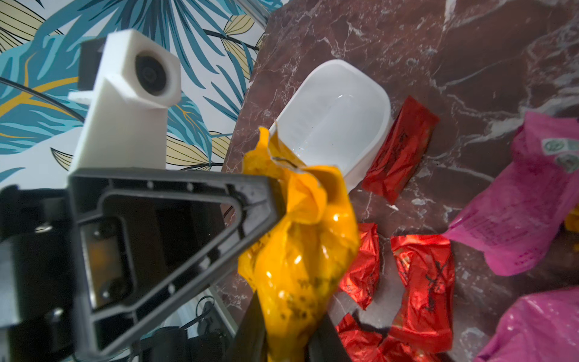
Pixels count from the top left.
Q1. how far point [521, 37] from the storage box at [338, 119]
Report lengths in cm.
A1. 20.2 cm

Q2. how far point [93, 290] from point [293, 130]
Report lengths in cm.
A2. 32.2 cm

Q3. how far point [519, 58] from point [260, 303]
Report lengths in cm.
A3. 31.1 cm

